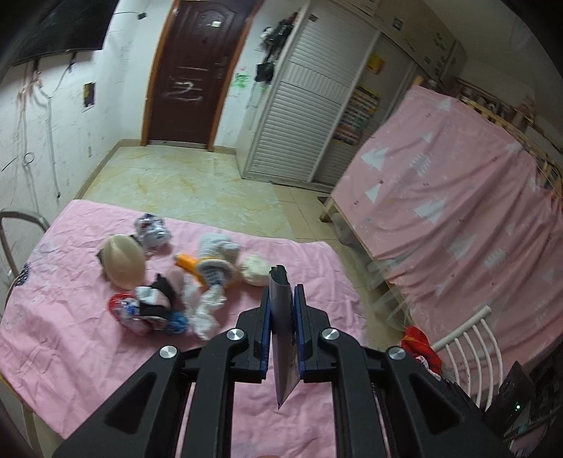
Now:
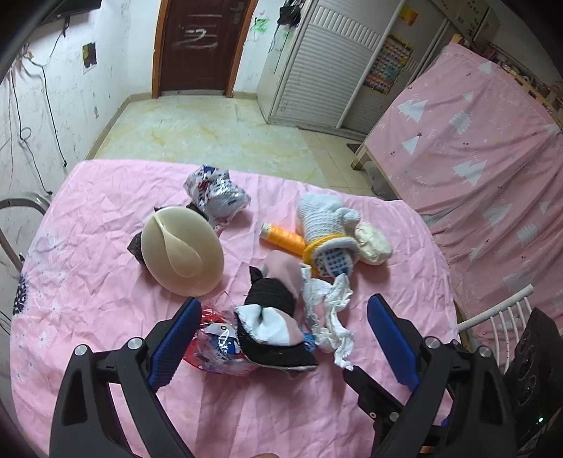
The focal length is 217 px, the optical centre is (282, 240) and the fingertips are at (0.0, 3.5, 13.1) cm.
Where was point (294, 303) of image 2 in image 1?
[174, 293]
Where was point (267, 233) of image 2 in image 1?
[177, 258]
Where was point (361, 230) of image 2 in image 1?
[246, 259]
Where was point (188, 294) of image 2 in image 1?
[125, 287]
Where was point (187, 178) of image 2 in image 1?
[135, 220]
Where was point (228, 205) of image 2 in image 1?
[157, 239]
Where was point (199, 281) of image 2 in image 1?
[131, 280]
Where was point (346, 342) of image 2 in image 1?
[204, 322]
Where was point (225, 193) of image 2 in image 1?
[155, 232]
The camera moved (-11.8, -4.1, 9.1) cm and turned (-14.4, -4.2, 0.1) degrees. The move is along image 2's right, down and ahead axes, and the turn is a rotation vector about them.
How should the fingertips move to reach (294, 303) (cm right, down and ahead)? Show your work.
Match in image 1: (174, 293)
Lens distortion: too large to triangulate
Depth by eye ≈ 14.9 cm
Right of the camera ≈ 0.9 cm
Down from the camera ≈ 4.5 cm
Offset = (right, down, depth) - fingertips = (0.9, 4.5, 14.9) - (0.0, 3.5, 13.1) = (0.9, 1.0, 1.8) cm
Between the fingers? no
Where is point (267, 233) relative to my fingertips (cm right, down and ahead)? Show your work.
Match in image 1: (177, 258)
Lens distortion: too large to triangulate
Depth by eye ≈ 20.8 cm
Right of the camera = (x - centre x) * depth / focal length = (267 - 282) * 20.8 / 217 = -1.4 cm
Down from the camera = (y - centre y) * depth / focal length = (233 - 240) * 20.8 / 217 = -0.7 cm
Offset = (right, down, depth) - fingertips = (-1.4, -0.7, 20.8) - (0.0, 3.5, 13.1) = (-1.4, -4.2, 7.7) cm
Between the fingers? no
